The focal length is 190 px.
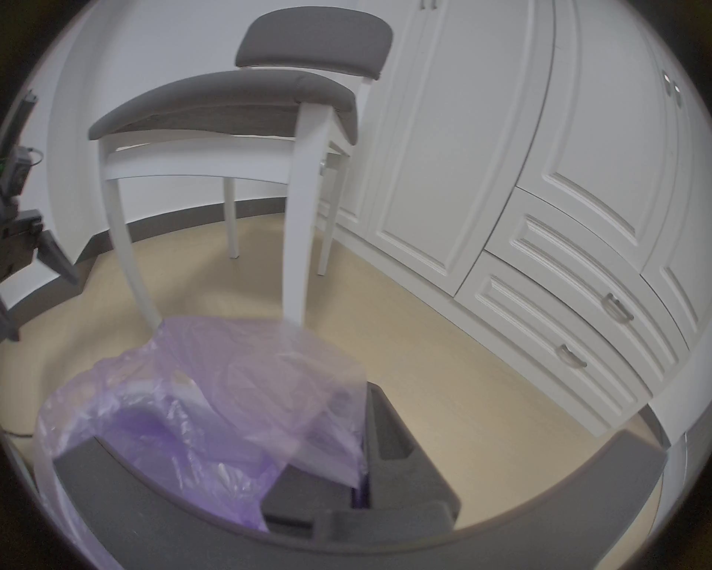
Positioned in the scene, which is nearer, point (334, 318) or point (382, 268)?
point (334, 318)

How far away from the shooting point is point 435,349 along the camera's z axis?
1.638 feet

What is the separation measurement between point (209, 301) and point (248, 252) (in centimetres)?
27.9

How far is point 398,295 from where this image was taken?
66.5 cm

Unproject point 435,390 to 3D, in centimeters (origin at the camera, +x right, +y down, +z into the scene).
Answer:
(18.4, 24.5, 39.6)

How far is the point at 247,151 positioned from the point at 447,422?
544 mm

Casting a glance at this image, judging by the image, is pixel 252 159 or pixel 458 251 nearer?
pixel 252 159

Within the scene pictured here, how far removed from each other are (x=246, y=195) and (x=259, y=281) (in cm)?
60.0

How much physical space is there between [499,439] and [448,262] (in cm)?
49.2

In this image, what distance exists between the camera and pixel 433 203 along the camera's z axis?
52.2 centimetres

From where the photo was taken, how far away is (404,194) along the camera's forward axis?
1.892 ft

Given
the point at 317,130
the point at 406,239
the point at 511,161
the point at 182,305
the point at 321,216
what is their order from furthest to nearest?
the point at 321,216 > the point at 406,239 > the point at 182,305 > the point at 511,161 > the point at 317,130

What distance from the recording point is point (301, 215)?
0.552ft

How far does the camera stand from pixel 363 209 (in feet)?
2.339

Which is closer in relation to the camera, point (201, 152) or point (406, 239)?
point (201, 152)

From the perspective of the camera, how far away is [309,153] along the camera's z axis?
5.41 inches

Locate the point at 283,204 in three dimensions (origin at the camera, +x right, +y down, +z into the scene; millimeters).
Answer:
(-425, -469, 1030)

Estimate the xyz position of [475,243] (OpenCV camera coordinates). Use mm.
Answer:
(329, -115, 471)

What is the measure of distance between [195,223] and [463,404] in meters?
1.235

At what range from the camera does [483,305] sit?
507mm

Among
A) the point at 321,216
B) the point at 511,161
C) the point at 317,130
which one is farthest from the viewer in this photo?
the point at 321,216

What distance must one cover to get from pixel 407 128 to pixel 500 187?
13.03 inches

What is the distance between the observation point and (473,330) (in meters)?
0.559
